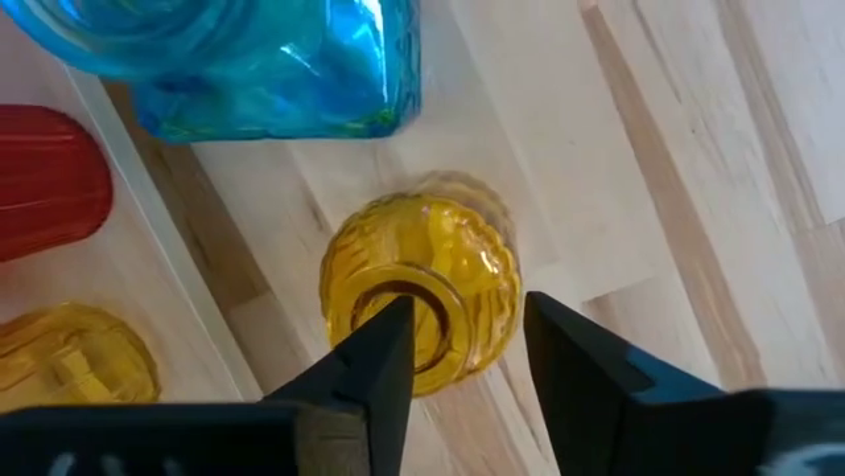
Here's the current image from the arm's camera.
**How far is the yellow vase located at x=424, y=245 in front of your fingers, counting only the gripper's forward direction?**
1cm

**How far should you strafe to line up with the ribbed red vase located at x=54, y=167?**
14cm left

**Vertical offset of the ribbed red vase located at x=54, y=167 w.r.t. gripper axis, tool frame.**
3cm up

**Does the yellow vase located at x=424, y=245 lie on the left-hand or right-hand side of the gripper?**
left

